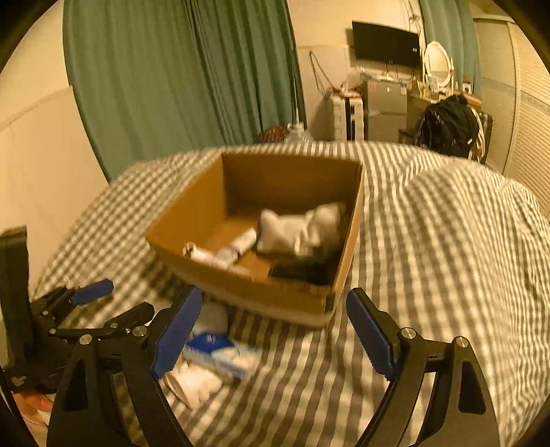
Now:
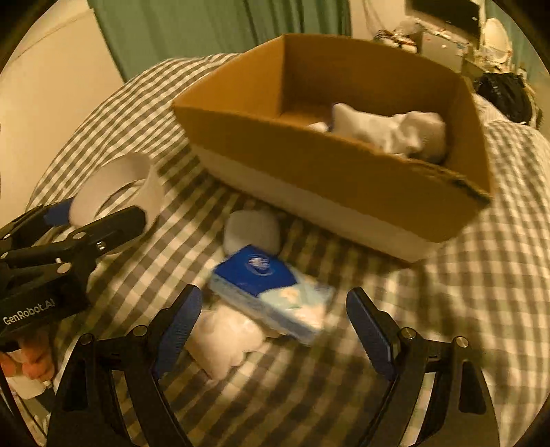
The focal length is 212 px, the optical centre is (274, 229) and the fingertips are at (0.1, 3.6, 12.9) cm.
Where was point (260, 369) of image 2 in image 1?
[223, 405]
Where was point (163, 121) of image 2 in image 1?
[139, 228]
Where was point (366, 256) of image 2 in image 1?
[288, 326]
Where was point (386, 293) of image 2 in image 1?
[301, 350]
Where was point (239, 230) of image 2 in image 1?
[201, 318]
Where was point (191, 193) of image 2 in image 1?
[167, 292]
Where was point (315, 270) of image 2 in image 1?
[253, 339]
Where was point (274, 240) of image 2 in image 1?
[224, 323]
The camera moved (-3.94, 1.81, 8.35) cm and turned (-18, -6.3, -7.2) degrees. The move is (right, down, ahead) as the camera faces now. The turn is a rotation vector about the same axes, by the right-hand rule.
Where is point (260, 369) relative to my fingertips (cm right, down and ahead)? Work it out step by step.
Same point in image 1: (223, 405)
Lens distortion: too large to triangulate
Depth by eye: about 11.1 cm
Right of the camera: about -0.9 cm
Down from the camera: about 8.7 cm
From the fingertips = (right, down, depth) - fingertips = (-0.9, 8.7, 11.1) - (0.1, 3.6, 12.9) = (-1.0, 5.1, -1.8) cm
Between the fingers? no
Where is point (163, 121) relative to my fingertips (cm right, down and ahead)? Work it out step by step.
Same point in image 1: (139, 228)
Lens distortion: too large to triangulate
Depth by eye: about 22.6 cm
Right of the camera: about -14.9 cm
Down from the camera: about -14.4 cm
From the fingertips = (right, down, depth) - fingertips = (-14.9, -14.4, 22.6) - (0.1, 3.6, 12.9) = (-15.0, -18.0, 9.7) cm
Between the fingers? no
